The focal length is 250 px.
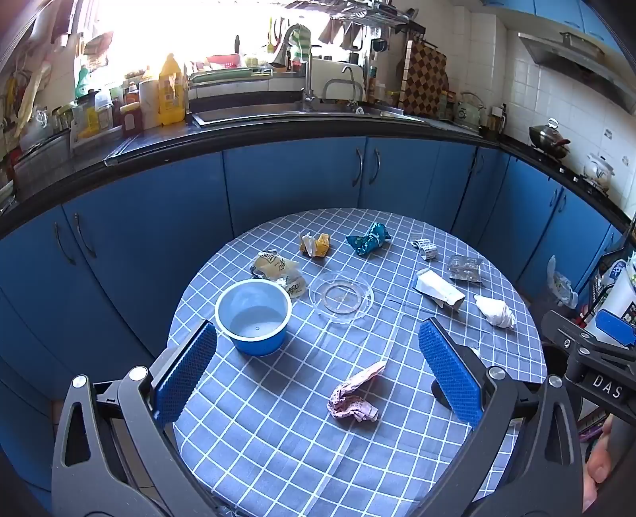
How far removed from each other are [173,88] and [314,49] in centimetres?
64.9

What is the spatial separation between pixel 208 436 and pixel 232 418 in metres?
0.034

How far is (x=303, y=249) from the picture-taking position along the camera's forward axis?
0.405m

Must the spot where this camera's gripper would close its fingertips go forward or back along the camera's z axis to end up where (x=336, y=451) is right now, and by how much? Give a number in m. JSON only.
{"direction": "forward", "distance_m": 0.050}

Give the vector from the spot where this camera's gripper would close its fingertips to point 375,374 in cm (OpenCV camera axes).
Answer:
(6.1, 8.8, 9.8)

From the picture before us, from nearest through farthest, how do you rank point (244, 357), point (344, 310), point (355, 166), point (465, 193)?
point (244, 357), point (344, 310), point (355, 166), point (465, 193)

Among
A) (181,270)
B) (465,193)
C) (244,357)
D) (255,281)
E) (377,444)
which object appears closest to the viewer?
(377,444)

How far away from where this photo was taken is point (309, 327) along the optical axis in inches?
11.76

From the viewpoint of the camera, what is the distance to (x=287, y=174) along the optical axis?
1.764ft

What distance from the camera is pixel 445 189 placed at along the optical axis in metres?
0.935

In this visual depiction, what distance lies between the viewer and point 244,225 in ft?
1.824

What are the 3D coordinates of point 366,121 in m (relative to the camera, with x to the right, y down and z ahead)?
(0.128, -0.349, 0.559)

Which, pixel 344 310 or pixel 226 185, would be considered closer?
pixel 344 310

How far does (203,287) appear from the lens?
33.6 cm

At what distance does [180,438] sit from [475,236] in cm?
173.3

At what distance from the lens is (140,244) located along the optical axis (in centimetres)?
42.8

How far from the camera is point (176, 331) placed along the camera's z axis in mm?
272

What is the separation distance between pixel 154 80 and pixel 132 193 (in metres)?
0.465

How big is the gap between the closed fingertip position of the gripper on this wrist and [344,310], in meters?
0.200

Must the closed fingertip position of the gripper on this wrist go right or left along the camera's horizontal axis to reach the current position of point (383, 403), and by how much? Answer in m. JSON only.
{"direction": "right", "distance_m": 0.072}

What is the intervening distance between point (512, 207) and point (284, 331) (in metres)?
1.491

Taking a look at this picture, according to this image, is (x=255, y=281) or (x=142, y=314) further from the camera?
(x=142, y=314)

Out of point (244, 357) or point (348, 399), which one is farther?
point (244, 357)

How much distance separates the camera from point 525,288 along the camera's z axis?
111.0cm

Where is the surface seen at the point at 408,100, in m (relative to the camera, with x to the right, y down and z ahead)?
(0.472, -0.802, 1.018)

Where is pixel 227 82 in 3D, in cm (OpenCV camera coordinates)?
(-30.5, -58.9, 64.3)

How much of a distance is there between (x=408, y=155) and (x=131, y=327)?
96.8 cm
